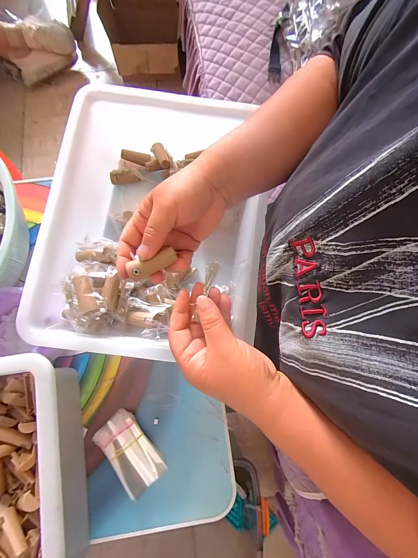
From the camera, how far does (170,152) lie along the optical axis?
441 mm

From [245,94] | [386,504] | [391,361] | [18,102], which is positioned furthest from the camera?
[18,102]

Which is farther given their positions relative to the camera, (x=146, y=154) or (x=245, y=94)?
(x=245, y=94)

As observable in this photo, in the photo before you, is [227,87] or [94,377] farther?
[227,87]

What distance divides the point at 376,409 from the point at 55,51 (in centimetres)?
153.0

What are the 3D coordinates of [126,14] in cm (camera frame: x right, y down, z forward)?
(-34.6, -110.6, 102.7)

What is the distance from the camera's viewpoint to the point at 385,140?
15.5cm

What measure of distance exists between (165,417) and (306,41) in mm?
761

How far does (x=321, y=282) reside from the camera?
7.70 inches

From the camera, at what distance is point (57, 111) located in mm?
1056

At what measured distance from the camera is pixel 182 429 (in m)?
0.379

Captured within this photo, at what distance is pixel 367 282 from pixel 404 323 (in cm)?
3.5

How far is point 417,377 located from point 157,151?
1.483 ft

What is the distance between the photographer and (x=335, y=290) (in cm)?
19.0

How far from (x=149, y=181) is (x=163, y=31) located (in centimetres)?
120.5

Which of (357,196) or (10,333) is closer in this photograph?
(357,196)

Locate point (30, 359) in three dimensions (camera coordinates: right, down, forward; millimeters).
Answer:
(-208, 95, 280)

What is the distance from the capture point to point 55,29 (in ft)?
3.124

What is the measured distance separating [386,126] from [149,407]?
1.397 ft

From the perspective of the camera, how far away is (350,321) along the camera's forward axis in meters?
0.183

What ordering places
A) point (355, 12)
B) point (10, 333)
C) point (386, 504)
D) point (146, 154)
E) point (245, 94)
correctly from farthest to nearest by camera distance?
point (245, 94)
point (146, 154)
point (10, 333)
point (355, 12)
point (386, 504)

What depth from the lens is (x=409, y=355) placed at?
0.156 metres

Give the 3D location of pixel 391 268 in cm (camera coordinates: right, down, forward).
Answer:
(12.5, -0.7, 16.3)
